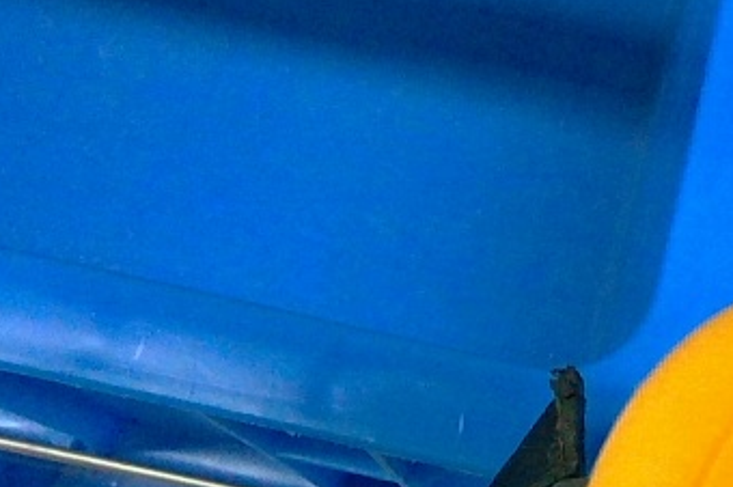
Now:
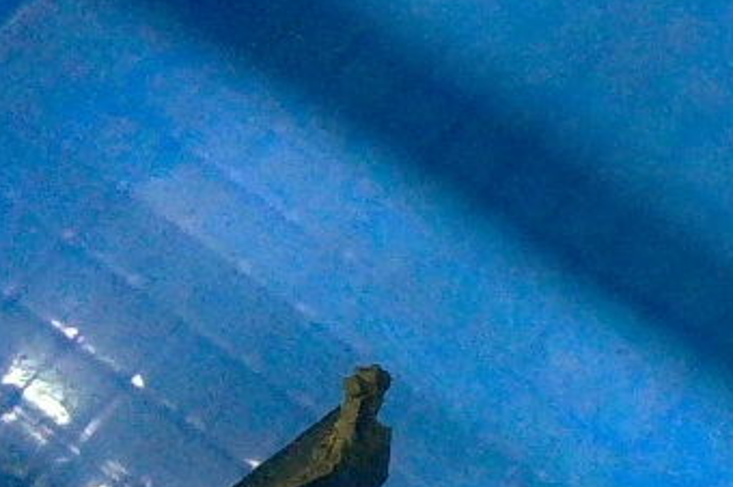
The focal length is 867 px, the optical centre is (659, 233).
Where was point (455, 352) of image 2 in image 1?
[12, 66]
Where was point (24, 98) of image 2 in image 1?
out of view
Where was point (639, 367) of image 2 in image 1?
[185, 40]
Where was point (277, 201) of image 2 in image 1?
out of view
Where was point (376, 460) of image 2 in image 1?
on the gripper
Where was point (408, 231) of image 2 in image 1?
out of view
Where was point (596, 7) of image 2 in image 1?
out of view
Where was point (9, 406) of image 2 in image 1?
out of view
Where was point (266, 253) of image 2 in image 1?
out of view
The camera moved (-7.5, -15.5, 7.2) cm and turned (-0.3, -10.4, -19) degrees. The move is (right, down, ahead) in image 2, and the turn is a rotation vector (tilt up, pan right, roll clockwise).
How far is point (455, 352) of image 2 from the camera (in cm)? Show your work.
Match in image 1: (12, 66)
Lens distortion: small
With the camera's turn undone = (12, 66) rotated by (0.3, 10.4, 19) degrees = (305, -79)
Shift in y = -79 - 352 = -431 px
Pixels from centre = -79 - 233 = -312 px
Depth = (focal length * move down - pixels from centre * move ahead) / shift = (867 * (-15.5) - (-312) * 7.2) / (-431) = (-13438.5 - (-2246.4)) / (-431) = -11192.1 / (-431) = 26.0 cm
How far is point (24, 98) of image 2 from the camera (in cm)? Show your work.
Match in image 1: out of view, so can't triangulate
Depth ≈ 26.9 cm
